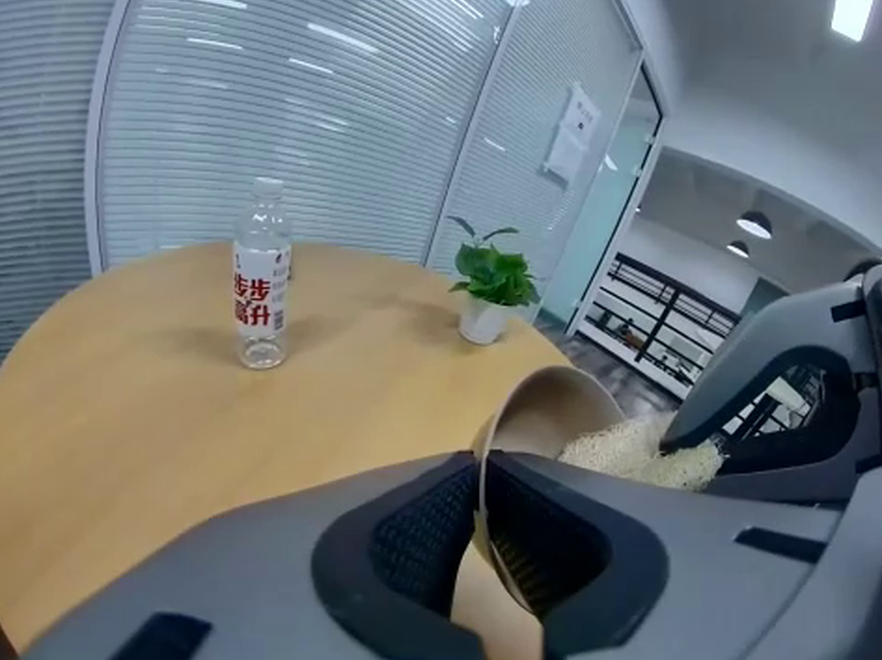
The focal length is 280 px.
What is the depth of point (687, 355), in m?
2.358
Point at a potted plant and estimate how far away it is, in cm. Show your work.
Location: (500, 284)
Edges: (463, 280), (532, 278)
Apparent size = √((532 - 463)² + (280 - 278)²) = 69 px
Physical size ≈ 12.2 cm
Distance = focal length × physical size / apparent size = 280 × 12.2 / 69 = 49.5 cm
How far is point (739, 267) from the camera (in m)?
2.654
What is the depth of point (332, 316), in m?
0.463
